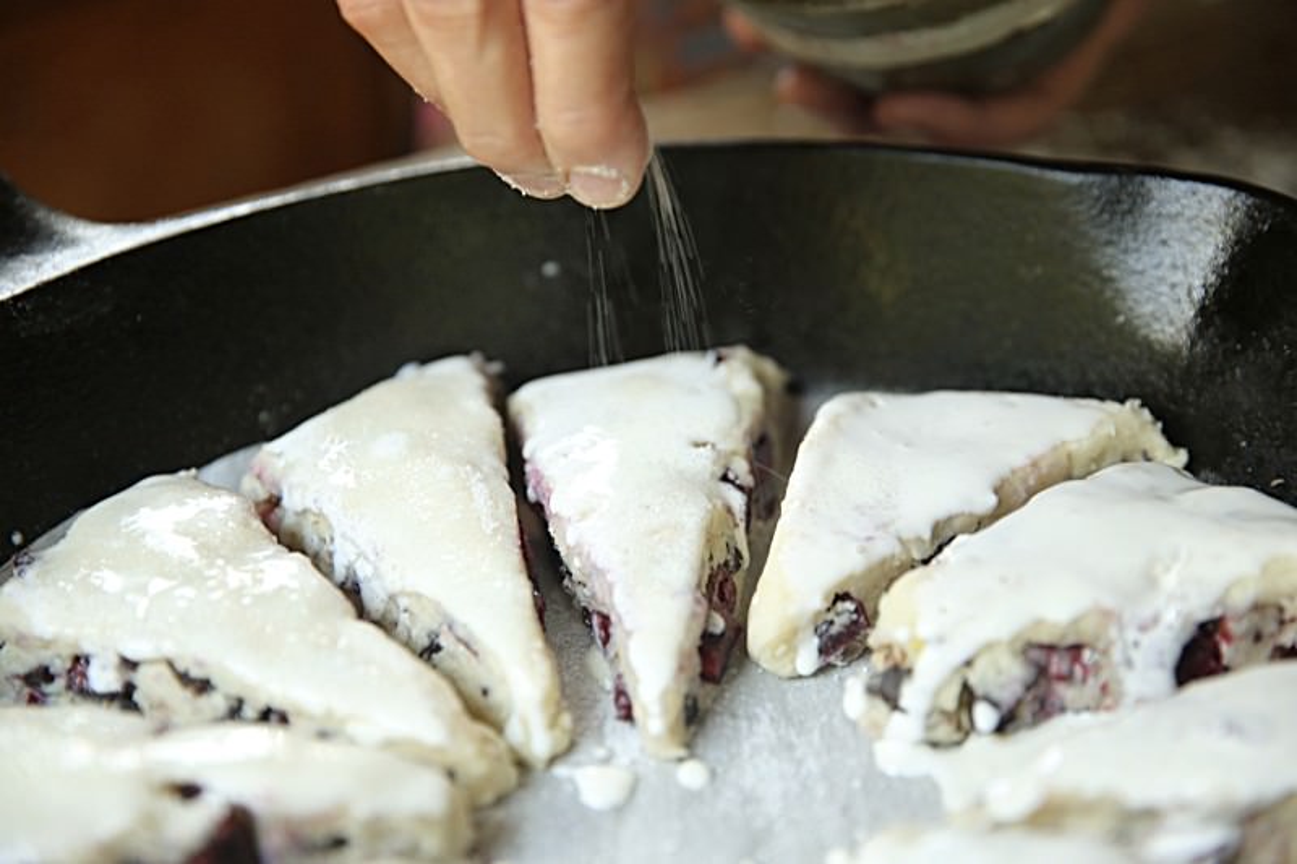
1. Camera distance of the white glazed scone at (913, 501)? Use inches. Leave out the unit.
17.6
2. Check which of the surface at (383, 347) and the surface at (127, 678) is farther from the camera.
surface at (383, 347)
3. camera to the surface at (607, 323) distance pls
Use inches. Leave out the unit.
20.6
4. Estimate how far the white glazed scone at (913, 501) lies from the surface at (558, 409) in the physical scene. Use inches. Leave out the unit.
3.3
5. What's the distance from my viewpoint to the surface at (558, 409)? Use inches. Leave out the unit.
19.1
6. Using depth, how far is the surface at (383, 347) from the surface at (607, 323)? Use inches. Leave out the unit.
2.0
